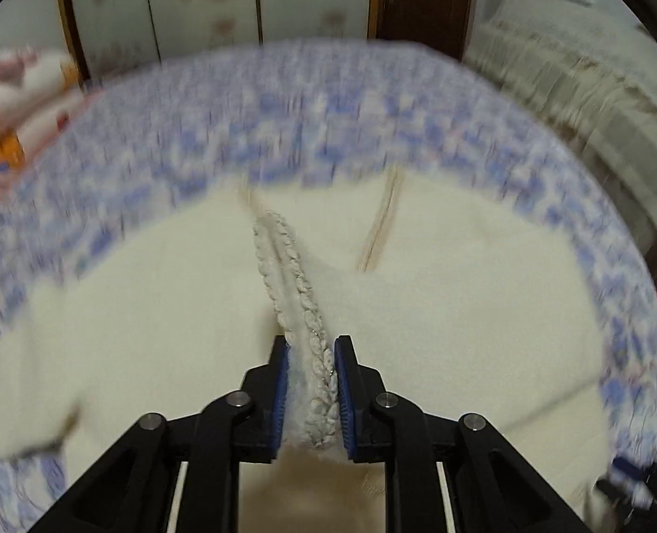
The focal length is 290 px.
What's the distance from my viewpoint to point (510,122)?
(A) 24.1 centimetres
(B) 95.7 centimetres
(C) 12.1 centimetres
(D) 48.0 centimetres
D

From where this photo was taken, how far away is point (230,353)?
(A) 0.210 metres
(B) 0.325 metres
A

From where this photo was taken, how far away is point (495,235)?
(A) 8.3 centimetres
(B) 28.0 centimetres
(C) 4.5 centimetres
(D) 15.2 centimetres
B

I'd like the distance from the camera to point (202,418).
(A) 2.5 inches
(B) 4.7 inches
A

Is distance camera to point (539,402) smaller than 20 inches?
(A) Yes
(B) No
A

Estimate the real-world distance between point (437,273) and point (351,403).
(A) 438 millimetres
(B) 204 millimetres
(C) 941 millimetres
B

